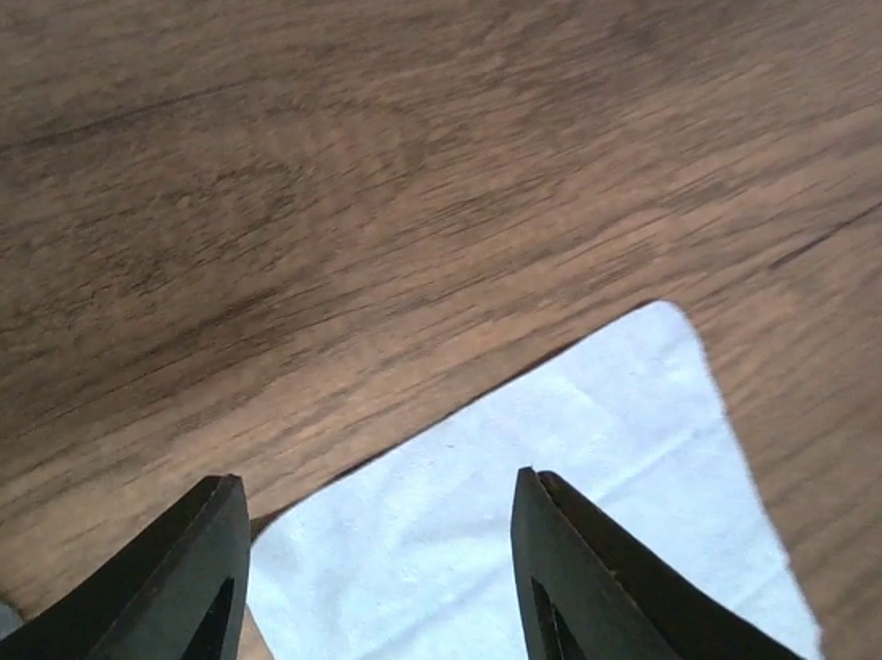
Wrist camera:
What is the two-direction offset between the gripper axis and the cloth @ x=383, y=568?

right 0.1 cm, then down 5.4 cm

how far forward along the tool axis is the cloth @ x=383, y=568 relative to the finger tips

3.6 cm

